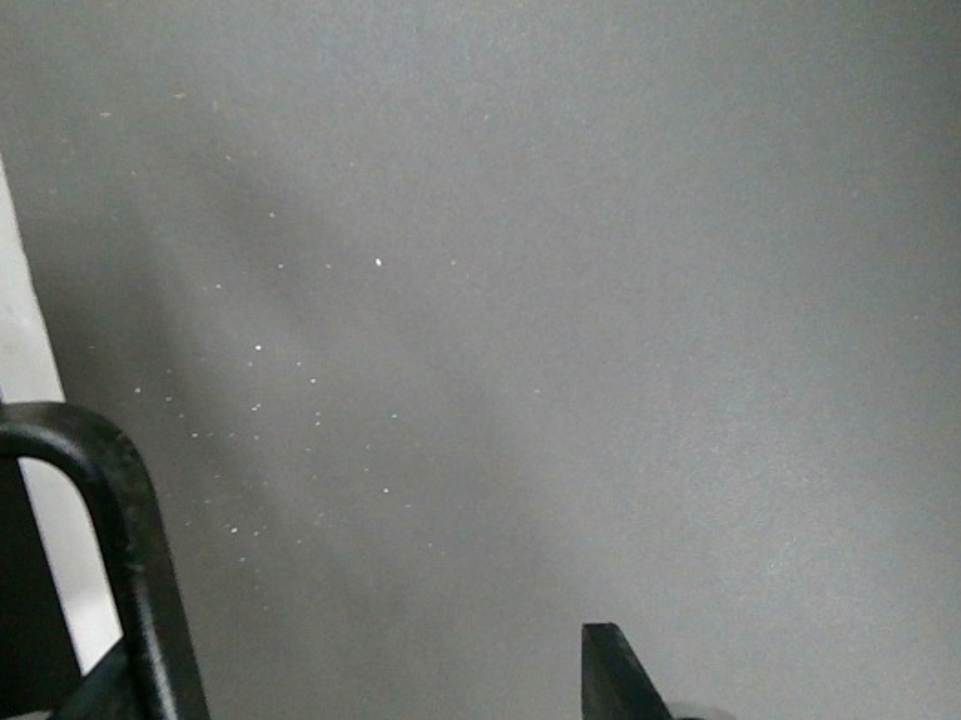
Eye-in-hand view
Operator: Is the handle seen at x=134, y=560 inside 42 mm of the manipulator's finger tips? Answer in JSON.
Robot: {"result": false}
